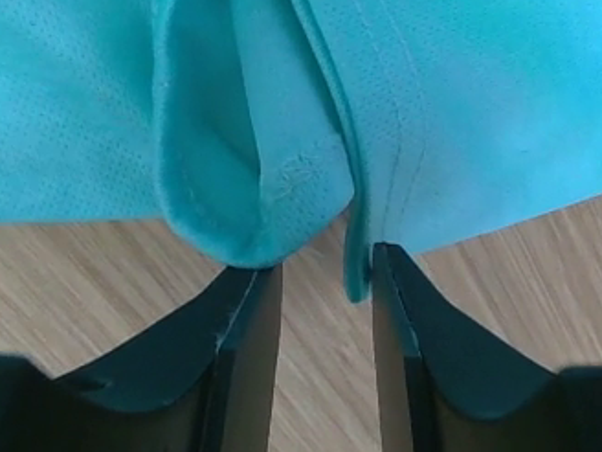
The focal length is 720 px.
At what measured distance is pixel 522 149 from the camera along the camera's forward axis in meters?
0.171

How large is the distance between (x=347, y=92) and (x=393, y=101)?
0.038ft

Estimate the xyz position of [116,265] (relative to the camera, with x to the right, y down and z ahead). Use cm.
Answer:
(-4.1, 0.9, 16.5)

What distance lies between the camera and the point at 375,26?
0.462 ft

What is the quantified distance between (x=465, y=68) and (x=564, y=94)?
0.030 metres

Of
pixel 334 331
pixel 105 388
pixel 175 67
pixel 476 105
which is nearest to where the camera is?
pixel 105 388

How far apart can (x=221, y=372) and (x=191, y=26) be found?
3.02 inches

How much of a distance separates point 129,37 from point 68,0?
0.041 feet

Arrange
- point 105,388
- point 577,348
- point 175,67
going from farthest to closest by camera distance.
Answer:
1. point 577,348
2. point 175,67
3. point 105,388

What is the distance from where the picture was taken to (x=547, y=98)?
169 millimetres

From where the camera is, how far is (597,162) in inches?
7.20

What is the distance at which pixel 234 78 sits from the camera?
0.468 ft

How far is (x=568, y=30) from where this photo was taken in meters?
0.164

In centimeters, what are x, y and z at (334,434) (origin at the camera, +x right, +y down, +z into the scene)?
(0.9, 5.7, 20.0)

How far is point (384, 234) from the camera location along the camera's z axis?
0.163 metres

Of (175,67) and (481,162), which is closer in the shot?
(175,67)

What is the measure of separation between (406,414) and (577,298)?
0.144 metres

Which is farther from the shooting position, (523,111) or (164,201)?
(523,111)

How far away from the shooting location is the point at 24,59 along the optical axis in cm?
13.5

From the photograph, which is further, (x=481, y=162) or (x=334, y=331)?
(x=334, y=331)

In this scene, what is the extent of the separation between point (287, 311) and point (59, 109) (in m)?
0.074

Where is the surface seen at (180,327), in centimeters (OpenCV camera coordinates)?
(-1.6, 1.4, 9.8)

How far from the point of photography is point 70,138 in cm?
14.5
